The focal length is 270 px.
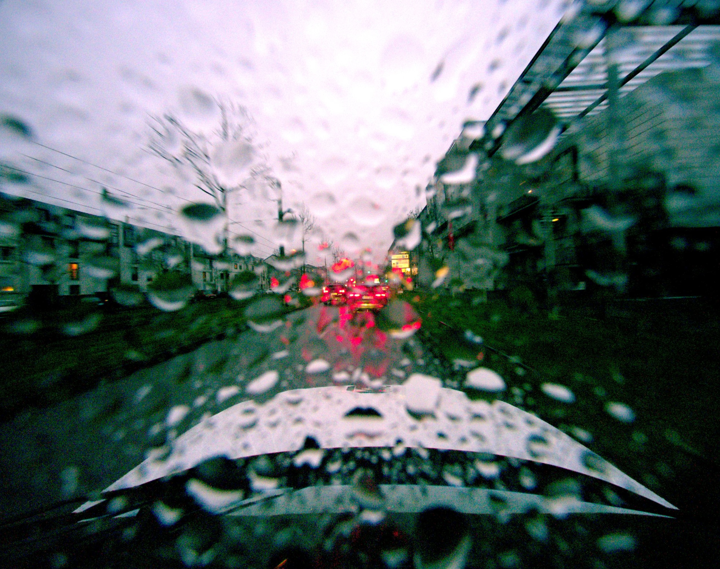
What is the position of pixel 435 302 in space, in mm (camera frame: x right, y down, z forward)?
(4695, 1270, 17937)

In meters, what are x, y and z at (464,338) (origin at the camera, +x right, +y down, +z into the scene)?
(2.37, 1.31, 6.47)

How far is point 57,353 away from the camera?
5.53 metres

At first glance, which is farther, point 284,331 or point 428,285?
point 428,285

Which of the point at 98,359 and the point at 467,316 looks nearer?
the point at 98,359

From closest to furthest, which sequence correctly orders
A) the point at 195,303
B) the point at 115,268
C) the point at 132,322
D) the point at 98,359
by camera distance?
the point at 98,359 < the point at 132,322 < the point at 195,303 < the point at 115,268

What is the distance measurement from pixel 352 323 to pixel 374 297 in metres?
1.46

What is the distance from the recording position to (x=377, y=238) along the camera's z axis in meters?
31.2

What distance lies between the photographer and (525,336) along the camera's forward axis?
6.53 meters

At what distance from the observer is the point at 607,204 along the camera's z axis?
735 inches

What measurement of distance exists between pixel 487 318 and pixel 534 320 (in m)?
1.51

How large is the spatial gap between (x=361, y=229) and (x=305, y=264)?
9.32 meters

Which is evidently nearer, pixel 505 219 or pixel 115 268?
pixel 505 219

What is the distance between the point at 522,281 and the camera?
2237cm

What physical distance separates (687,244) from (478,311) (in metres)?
30.3

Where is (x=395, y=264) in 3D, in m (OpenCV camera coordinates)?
(3.58, -2.10, 31.30)

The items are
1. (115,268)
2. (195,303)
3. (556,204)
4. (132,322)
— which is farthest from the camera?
(115,268)

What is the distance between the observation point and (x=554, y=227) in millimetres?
20869

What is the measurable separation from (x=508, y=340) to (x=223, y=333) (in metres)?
7.90

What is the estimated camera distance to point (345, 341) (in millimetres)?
11485

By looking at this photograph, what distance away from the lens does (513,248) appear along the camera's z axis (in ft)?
81.1

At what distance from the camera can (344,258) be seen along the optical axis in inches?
1977

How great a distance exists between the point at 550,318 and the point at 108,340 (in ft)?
42.6
